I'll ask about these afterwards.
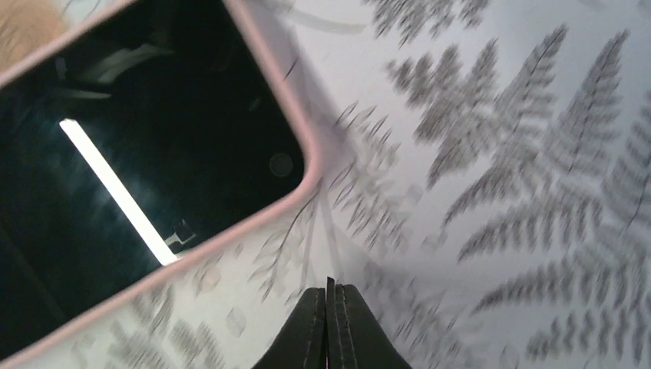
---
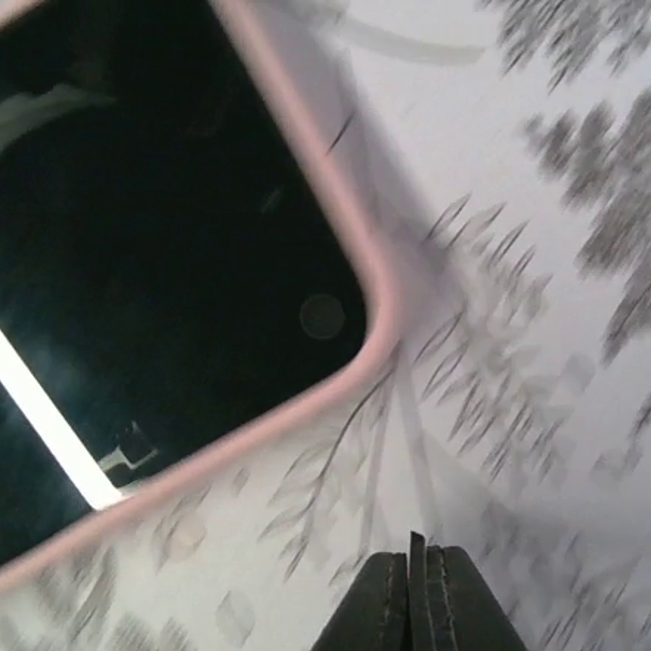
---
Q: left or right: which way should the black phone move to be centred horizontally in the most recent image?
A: right
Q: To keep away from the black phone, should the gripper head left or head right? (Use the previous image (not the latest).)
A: right
